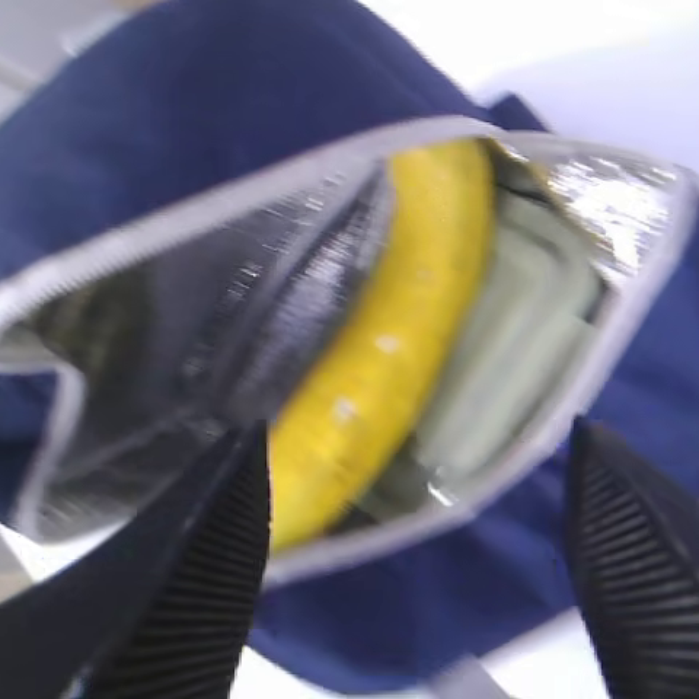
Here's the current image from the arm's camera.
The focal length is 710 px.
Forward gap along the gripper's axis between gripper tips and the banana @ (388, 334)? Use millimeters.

approx. 139 mm

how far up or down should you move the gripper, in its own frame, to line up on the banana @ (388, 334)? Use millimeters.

40 mm down

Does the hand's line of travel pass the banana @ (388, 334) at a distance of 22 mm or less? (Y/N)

N

